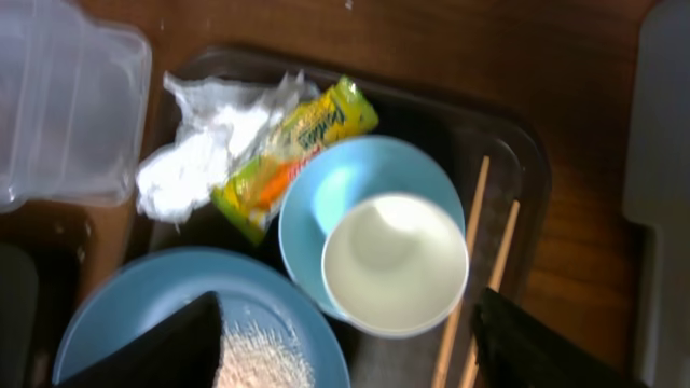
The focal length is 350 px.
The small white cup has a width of 0.078 m.
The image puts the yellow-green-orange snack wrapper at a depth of 0.262 m.
